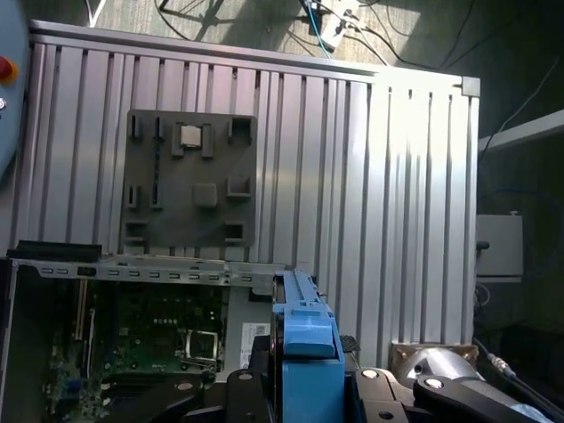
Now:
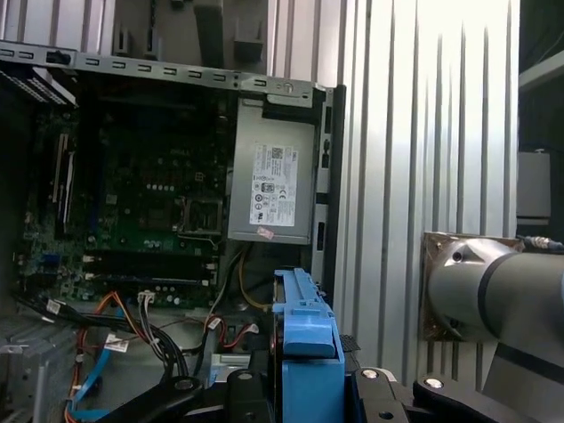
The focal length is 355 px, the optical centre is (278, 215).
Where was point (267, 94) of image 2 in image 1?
[252, 288]
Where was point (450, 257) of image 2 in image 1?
[413, 368]
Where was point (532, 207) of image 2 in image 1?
[505, 265]
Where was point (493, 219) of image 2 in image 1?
[452, 327]
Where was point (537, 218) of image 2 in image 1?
[510, 276]
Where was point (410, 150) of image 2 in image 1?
[380, 270]
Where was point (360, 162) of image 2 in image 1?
[336, 284]
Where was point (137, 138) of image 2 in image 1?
hidden
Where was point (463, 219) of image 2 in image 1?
[425, 329]
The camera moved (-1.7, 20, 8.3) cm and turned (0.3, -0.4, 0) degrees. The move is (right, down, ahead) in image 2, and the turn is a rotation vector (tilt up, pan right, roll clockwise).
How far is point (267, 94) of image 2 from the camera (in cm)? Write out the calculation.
Match in image 1: (252, 288)
Lens distortion: small
Corrected for the turn = (252, 288) rotated by (-0.3, 0.4, 0) degrees = (254, 290)
Disparity in y = 290 − 94 = 196 px
Pixels from centre = 290 − 215 = 75 px
Depth = (focal length × move down − pixels from centre × move ahead) ÷ disparity = (355 × 20 − 75 × 8.3) ÷ 196 = (7100 − 622.5) ÷ 196 = 6477.5 ÷ 196 = 33.0 cm
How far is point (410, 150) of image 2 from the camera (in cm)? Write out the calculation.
Match in image 1: (380, 270)
Lens distortion: small
Corrected for the turn = (380, 270) rotated by (-0.3, 0.4, 0) degrees = (383, 272)
Disparity in y = 272 − 150 = 122 px
Pixels from centre = 272 − 215 = 57 px
Depth = (focal length × move down − pixels from centre × move ahead) ÷ disparity = (355 × 20 − 57 × 8.3) ÷ 122 = (7100 − 473.1) ÷ 122 = 6626.9 ÷ 122 = 54.3 cm
